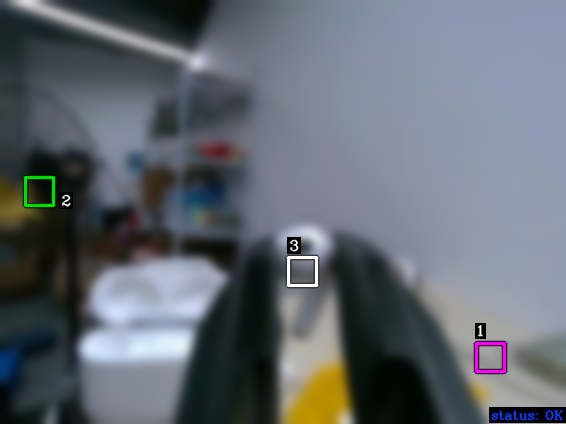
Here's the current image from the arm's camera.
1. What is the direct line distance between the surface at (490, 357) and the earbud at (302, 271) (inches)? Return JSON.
{"result_in": 27.7}
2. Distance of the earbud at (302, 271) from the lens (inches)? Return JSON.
{"result_in": 3.8}
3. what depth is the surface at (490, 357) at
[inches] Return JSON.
{"result_in": 24.9}
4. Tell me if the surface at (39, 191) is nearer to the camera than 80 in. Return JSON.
{"result": true}
